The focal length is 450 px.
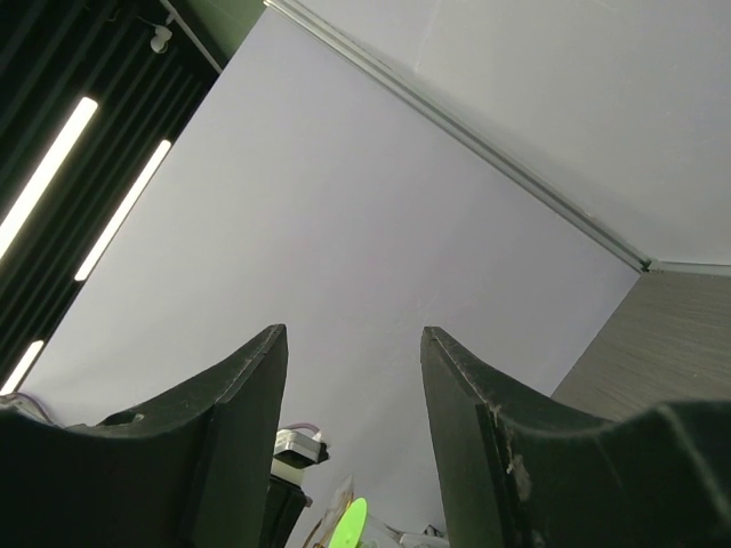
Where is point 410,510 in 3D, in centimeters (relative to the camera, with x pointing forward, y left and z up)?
(97.9, -11.2, -50.8)

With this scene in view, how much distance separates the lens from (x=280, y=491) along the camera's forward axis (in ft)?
1.663

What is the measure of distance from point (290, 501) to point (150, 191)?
710 millimetres

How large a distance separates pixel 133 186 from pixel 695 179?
3.240 metres

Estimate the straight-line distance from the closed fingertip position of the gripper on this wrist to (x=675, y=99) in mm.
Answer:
511

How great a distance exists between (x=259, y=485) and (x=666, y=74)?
543 millimetres

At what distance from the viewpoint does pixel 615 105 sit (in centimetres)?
54.6

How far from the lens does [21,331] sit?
2.845 metres

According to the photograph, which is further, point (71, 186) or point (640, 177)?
point (71, 186)

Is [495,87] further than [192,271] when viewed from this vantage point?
No

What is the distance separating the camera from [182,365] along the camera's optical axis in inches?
37.92

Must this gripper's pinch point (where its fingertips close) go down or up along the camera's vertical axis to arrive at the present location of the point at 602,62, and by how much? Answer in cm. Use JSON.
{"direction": "up", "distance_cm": 25.9}

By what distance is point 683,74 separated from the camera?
43.6 cm

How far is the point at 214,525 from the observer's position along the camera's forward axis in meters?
0.076

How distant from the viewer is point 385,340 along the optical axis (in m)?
0.957

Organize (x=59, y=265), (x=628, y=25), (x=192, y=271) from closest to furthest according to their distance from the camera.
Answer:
(x=628, y=25) → (x=192, y=271) → (x=59, y=265)

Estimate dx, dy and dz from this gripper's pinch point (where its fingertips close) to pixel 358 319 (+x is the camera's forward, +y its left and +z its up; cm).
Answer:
(80.5, 0.1, -6.7)

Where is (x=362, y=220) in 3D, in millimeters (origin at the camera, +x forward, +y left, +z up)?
(940, -7, 122)

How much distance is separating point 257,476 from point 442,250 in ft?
2.844

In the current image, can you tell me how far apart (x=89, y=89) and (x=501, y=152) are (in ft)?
7.270

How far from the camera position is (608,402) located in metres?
0.740

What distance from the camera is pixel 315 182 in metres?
0.936

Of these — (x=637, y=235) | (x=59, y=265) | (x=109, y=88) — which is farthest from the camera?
(x=59, y=265)

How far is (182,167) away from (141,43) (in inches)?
74.96

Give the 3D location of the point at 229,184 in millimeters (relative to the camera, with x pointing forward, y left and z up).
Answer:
(935, 272, 198)

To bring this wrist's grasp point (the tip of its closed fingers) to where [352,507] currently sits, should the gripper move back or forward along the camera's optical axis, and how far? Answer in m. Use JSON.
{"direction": "forward", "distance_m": 0.298}

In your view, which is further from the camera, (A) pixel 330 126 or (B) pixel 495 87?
(A) pixel 330 126
